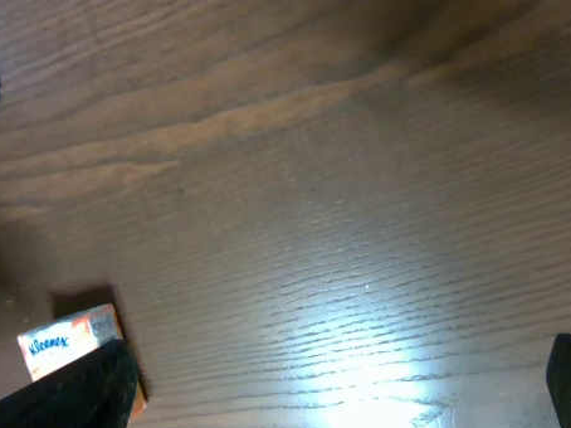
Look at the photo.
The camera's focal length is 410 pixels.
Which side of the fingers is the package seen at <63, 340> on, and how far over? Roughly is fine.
I'd say 16 centimeters to the left.
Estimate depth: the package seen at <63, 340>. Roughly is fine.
It's about 24 centimeters away.
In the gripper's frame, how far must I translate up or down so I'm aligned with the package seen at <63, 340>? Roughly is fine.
You'd move 9 centimeters down.
